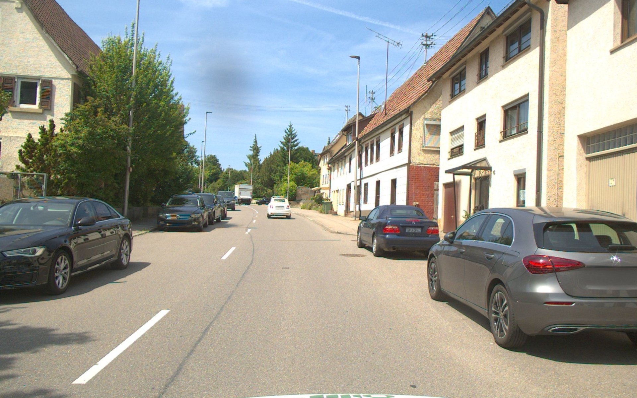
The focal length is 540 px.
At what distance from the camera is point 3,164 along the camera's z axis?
21076 mm

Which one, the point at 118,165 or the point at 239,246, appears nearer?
the point at 239,246

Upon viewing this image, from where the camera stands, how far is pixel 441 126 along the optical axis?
2466 centimetres

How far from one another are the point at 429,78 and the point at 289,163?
2111 inches

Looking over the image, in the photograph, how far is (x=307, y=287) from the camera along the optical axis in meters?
9.21

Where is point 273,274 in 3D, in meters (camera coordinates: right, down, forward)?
(-0.99, 1.49, 10.66)

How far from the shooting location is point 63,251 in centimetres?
834

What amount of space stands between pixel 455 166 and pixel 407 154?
11.6 ft

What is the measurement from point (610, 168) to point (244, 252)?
9.24 m

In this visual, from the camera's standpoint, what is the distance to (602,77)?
11.8 metres

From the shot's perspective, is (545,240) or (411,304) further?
(411,304)

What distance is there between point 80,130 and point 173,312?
15.7 meters

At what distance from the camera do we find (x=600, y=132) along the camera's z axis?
12.2 m

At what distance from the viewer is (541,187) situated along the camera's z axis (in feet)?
47.6

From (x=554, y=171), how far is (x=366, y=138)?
19166 millimetres

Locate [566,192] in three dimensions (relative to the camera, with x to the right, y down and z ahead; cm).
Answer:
(595, -7, 1311)

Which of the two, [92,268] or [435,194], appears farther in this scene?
[435,194]

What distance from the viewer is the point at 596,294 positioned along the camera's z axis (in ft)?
16.7

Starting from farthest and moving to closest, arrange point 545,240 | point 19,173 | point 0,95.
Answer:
point 19,173, point 0,95, point 545,240

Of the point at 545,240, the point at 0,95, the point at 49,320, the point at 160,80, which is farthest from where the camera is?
the point at 160,80

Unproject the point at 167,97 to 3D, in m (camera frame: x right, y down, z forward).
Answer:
(-7.14, -4.29, 24.52)

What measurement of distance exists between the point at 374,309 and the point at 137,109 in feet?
69.3

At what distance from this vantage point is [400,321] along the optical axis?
6.73 m
